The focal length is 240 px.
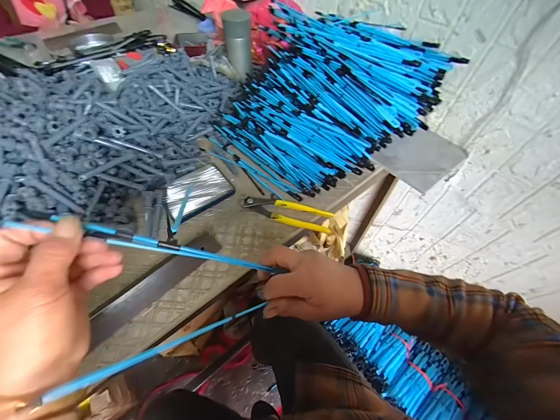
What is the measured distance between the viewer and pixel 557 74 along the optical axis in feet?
1.285

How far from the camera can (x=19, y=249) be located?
182 mm

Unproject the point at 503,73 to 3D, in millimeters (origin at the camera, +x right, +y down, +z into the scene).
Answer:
(409, -251, 442)

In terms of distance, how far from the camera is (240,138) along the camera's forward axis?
536 millimetres

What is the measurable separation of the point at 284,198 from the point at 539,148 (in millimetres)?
488

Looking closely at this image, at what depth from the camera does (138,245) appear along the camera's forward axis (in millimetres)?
223

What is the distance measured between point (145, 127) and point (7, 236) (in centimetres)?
39.4

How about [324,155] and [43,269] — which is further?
[324,155]

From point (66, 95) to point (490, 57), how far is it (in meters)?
0.881

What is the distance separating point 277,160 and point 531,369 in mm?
441

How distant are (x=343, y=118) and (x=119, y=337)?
498 mm

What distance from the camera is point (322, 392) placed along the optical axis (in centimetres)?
42.5

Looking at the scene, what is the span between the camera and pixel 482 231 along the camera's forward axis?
2.007 ft

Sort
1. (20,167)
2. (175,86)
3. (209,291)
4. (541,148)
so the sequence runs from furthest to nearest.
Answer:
(175,86), (541,148), (20,167), (209,291)

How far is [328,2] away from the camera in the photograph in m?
0.635

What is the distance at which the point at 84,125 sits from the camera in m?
0.445

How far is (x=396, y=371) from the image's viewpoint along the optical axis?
2.802 feet

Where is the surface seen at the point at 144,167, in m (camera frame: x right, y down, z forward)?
(-0.265, -0.083, 0.471)

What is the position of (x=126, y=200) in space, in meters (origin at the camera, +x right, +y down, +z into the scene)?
(-0.285, -0.018, 0.445)

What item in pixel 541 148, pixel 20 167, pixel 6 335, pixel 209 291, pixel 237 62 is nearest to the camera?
pixel 6 335

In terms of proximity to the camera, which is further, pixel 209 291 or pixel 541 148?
pixel 541 148

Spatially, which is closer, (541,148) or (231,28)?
(541,148)

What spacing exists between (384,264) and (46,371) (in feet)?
3.350
